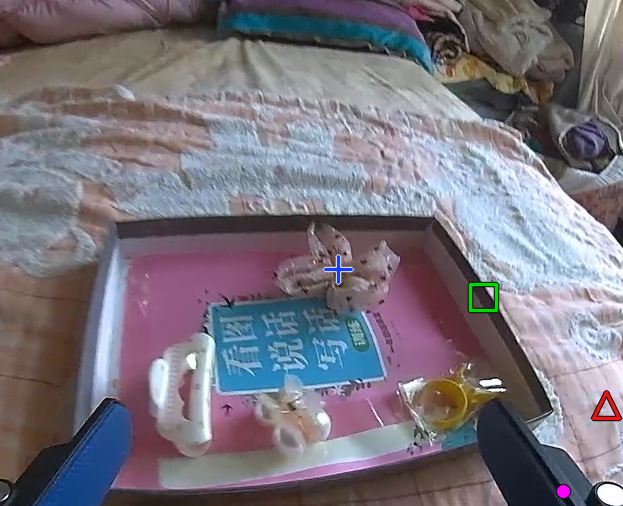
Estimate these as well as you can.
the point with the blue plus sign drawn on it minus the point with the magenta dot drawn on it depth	0.28 metres
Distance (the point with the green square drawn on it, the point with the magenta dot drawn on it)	0.29 metres
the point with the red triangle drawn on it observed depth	0.30 metres
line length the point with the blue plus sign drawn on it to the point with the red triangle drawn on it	0.28 metres
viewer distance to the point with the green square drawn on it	0.34 metres
